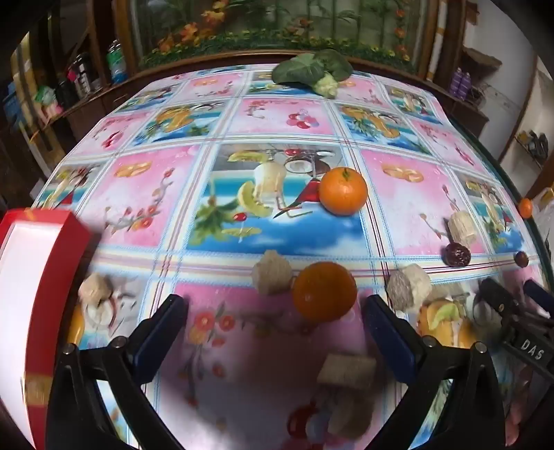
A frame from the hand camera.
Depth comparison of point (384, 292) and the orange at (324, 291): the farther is point (384, 292).
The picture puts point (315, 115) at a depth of 254 mm.
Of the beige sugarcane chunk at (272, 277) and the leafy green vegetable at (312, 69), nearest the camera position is the beige sugarcane chunk.
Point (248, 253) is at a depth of 134 mm.
